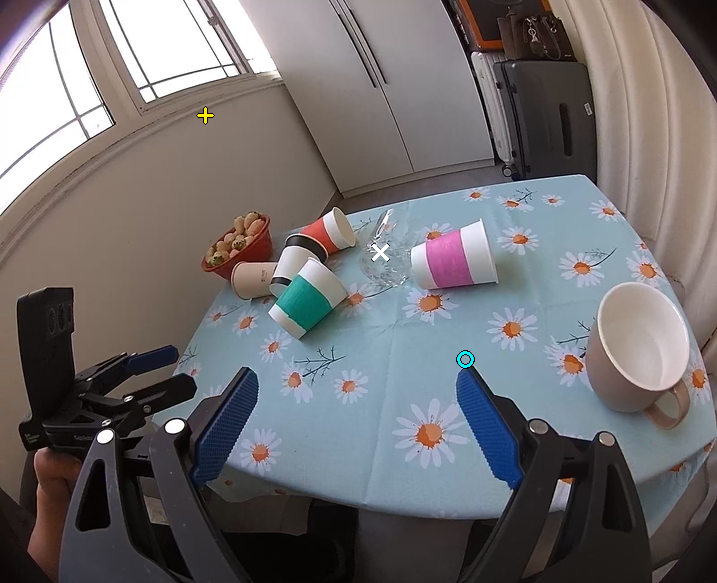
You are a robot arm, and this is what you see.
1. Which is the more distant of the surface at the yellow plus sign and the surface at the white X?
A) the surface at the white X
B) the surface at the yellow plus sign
B
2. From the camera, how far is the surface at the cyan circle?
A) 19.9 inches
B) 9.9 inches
B
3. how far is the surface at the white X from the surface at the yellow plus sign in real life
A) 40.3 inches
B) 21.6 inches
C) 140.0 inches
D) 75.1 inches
A
